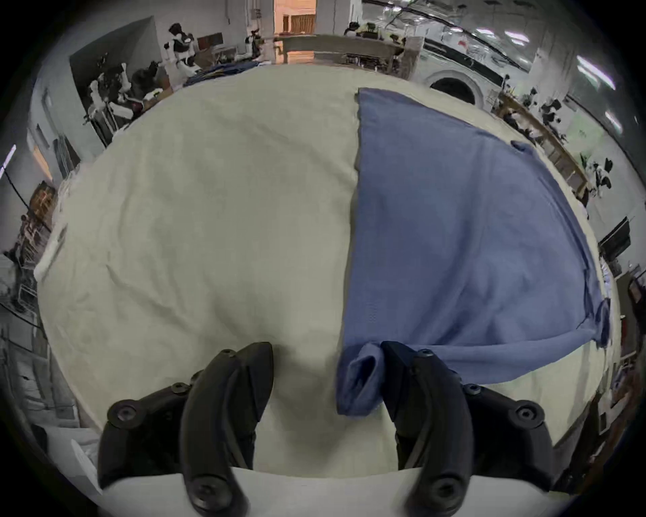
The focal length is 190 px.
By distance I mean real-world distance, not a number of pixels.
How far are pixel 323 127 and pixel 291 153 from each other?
68mm

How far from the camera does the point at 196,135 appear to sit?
20.0 cm

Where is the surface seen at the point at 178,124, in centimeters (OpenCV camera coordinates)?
(-27.0, -25.2, 22.9)

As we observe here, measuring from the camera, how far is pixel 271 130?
0.640 ft

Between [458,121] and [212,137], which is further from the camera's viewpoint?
[458,121]

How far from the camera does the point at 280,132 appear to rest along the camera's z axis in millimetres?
194

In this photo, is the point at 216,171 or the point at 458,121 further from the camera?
the point at 458,121

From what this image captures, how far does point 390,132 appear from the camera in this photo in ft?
0.728

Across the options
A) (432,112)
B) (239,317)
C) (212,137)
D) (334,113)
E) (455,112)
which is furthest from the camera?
(455,112)

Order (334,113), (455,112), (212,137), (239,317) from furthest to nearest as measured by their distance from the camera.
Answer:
(455,112)
(334,113)
(212,137)
(239,317)

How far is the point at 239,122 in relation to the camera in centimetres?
20.9

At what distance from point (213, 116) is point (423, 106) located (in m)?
0.399

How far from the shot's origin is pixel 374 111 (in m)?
0.243

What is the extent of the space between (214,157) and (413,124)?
29.8 centimetres

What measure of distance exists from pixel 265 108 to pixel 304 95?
3.45 inches

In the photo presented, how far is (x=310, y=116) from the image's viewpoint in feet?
0.710

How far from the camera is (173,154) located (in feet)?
0.597

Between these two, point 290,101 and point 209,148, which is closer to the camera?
point 209,148

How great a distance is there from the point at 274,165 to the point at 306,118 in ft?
0.345

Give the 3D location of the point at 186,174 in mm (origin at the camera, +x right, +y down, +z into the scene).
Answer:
(-157, -97, 171)

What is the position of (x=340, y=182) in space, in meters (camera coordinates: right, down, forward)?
(0.017, -0.077, 0.184)

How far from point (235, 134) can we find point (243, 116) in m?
0.059

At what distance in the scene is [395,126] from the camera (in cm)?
23.0
